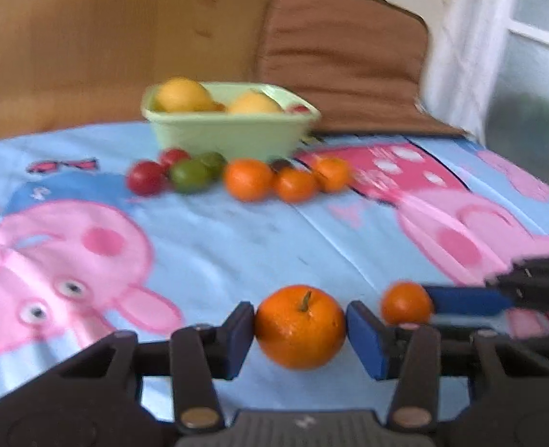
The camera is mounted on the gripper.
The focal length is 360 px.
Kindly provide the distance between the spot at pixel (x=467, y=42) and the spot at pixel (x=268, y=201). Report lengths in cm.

Close to 64.6 centimetres.

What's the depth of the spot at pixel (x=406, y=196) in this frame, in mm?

The camera is 326 millimetres from the spot at pixel (x=406, y=196).

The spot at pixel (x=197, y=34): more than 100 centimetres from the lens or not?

no

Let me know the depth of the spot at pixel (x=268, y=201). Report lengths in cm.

Close to 29.2 centimetres.

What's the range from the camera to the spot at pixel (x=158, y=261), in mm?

Maybe 217 millimetres.

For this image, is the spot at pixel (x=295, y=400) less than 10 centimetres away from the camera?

no

